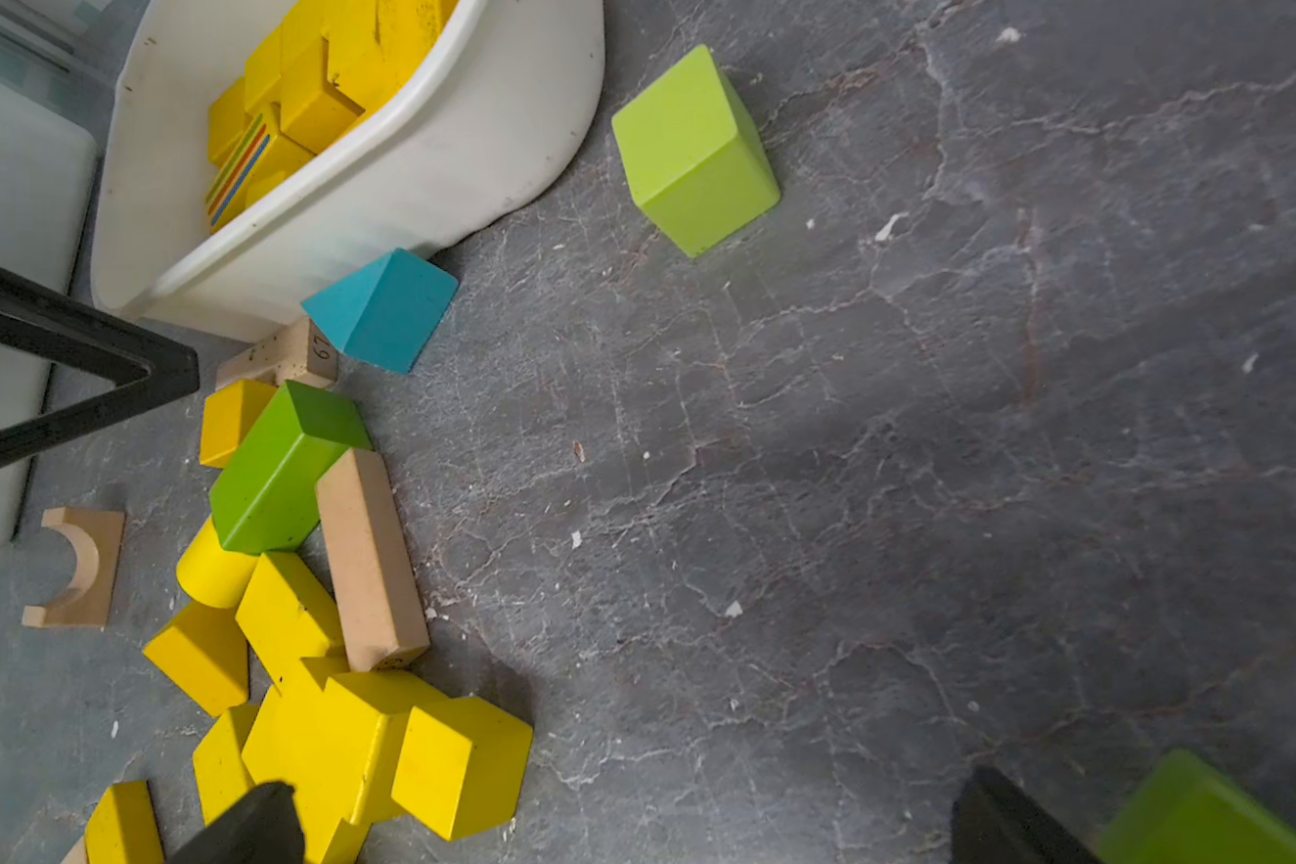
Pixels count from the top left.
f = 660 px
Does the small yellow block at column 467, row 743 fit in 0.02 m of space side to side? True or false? False
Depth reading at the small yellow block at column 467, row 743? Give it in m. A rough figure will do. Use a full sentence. The distance between the lens and the small yellow block at column 467, row 743 is 0.17 m.
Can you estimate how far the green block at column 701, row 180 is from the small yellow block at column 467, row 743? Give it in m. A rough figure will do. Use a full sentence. The straight-line distance between the small yellow block at column 467, row 743 and the green block at column 701, row 180 is 0.15 m.
